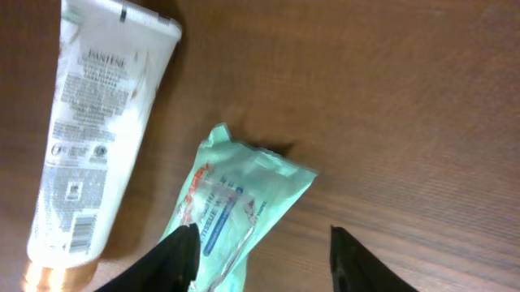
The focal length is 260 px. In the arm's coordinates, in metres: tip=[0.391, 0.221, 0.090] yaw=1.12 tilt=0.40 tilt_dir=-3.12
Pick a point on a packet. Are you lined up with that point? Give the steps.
Packet: pixel (244, 186)
Spot straight below the gripper: (276, 199)
Gap right in the picture ≈ -0.021 m
Gap up in the picture ≈ 0.005 m
Picture right, in the arm's axes = (cos(yaw), sin(yaw)) = (cos(1.12), sin(1.12)) = (0.436, 0.900)
Picture up, in the arm's axes = (-sin(yaw), cos(yaw)) = (-0.900, 0.436)
Move = gap right × picture right + gap up × picture up = -0.021 × (0.436, 0.900) + 0.005 × (-0.900, 0.436) = (-0.014, -0.017) m
Target = tip + move = (0.391, 0.221) + (-0.014, -0.017) = (0.377, 0.204) m
Distance to move = √((-0.014)² + (-0.017)²) = 0.022 m
Lined up (within 0.02 m)? 0.022 ≥ 0.02, so no
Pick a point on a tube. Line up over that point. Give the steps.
Tube: pixel (118, 40)
Spot straight below the gripper: (276, 199)
Gap right in the picture ≈ -0.110 m
Gap up in the picture ≈ 0.099 m
Picture right, in the arm's axes = (cos(yaw), sin(yaw)) = (cos(1.12), sin(1.12)) = (0.436, 0.900)
Picture up, in the arm's axes = (-sin(yaw), cos(yaw)) = (-0.900, 0.436)
Move = gap right × picture right + gap up × picture up = -0.110 × (0.436, 0.900) + 0.099 × (-0.900, 0.436) = (-0.137, -0.056) m
Target = tip + move = (0.391, 0.221) + (-0.137, -0.056) = (0.254, 0.165) m
Distance to move = √((-0.137)² + (-0.056)²) = 0.148 m
Lined up before the move (within 0.02 m)? 0.148 ≥ 0.02, so no
